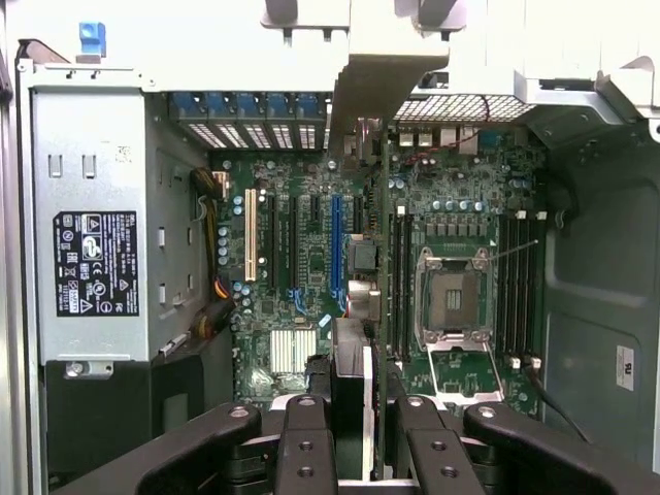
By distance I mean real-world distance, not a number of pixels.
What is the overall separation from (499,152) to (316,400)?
35.8 centimetres

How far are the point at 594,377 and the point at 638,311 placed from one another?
78 mm

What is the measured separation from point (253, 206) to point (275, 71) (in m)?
0.158

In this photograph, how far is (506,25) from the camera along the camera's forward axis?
1.345 feet

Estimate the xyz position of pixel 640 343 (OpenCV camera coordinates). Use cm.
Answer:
(22.0, 6.4, 28.3)

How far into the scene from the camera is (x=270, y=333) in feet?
1.283

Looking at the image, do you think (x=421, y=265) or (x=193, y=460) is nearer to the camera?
(x=193, y=460)

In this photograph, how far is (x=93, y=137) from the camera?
241 millimetres

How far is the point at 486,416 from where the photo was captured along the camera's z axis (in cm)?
10.4

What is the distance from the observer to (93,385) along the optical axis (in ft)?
0.813

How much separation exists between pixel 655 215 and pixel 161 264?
0.335 metres

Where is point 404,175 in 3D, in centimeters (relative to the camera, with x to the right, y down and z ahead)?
(7.3, -7.4, 39.3)

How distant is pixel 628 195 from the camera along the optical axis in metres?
0.296

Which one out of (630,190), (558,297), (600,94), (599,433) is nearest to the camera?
(600,94)

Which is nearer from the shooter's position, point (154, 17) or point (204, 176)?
point (204, 176)

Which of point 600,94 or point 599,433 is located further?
point 599,433

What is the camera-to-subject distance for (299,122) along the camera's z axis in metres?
0.288

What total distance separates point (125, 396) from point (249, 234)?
6.93 inches

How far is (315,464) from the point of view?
0.264 feet

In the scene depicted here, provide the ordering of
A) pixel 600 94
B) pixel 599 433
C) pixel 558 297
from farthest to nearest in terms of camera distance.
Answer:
pixel 558 297 > pixel 599 433 > pixel 600 94

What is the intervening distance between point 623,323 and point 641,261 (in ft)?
0.165

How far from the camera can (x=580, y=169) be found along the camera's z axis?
1.147 feet

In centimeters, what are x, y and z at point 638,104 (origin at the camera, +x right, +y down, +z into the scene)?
(19.3, -9.2, 25.0)
